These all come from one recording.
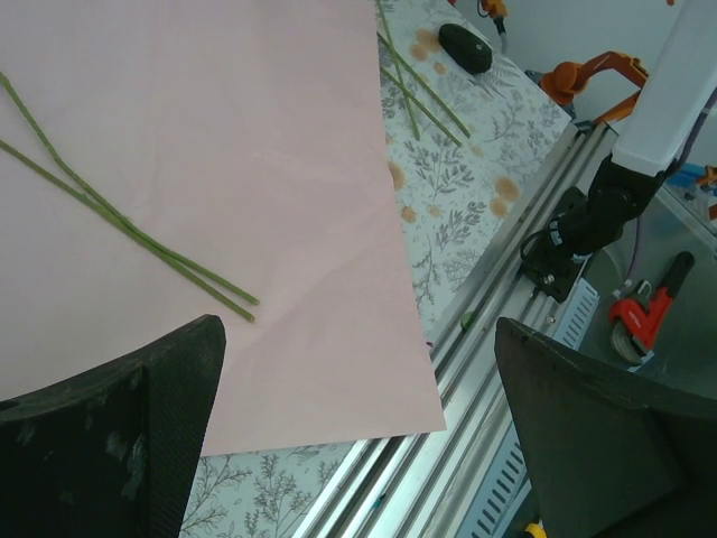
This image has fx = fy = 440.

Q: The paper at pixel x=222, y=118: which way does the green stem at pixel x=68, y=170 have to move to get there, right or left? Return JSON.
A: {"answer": "right"}
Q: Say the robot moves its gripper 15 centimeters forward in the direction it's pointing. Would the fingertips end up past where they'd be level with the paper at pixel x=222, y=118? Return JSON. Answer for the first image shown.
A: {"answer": false}
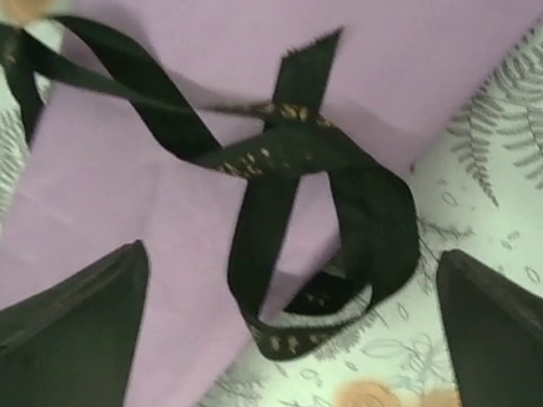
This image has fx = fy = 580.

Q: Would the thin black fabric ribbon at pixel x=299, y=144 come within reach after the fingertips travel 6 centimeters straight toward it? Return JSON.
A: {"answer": false}
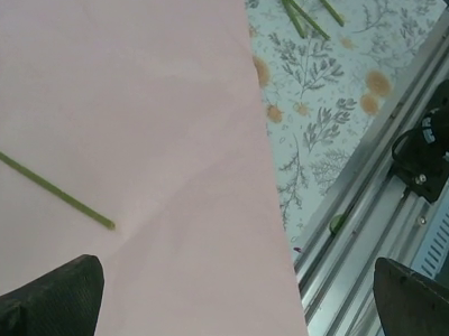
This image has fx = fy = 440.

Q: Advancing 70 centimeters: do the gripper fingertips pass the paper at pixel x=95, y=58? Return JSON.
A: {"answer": true}
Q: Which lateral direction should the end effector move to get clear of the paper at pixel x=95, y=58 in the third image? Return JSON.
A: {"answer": "right"}
